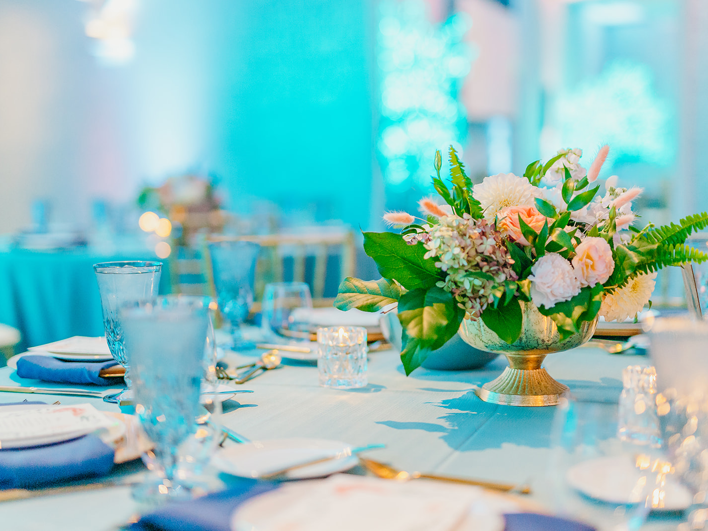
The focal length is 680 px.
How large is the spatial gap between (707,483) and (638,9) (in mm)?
7764

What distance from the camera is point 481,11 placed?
5582 mm

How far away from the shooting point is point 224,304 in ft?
4.48

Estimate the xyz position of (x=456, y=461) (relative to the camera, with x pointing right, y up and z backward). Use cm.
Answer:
(10, -20, -70)

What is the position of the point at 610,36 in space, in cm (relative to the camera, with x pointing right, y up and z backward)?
(301, 269, -798)

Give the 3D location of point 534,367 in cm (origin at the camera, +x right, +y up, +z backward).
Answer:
(25, -14, -93)

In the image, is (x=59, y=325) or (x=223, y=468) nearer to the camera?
(x=223, y=468)

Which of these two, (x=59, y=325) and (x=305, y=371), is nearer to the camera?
(x=305, y=371)

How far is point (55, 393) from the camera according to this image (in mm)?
997

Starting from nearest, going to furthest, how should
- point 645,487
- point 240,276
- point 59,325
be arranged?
point 645,487
point 240,276
point 59,325

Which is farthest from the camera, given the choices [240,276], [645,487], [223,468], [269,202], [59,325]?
[269,202]

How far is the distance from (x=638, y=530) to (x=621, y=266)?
448 mm

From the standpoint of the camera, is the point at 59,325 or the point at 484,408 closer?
the point at 484,408

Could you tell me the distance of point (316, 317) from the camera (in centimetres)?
148

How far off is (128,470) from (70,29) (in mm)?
5970

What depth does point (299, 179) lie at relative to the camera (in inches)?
249

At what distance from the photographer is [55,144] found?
558 centimetres

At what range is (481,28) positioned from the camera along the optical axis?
219 inches

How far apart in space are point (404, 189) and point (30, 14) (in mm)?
3232

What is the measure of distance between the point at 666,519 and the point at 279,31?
648 cm

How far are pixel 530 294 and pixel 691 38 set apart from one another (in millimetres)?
3511

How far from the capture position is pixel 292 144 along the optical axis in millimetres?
6378

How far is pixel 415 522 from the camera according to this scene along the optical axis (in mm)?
483
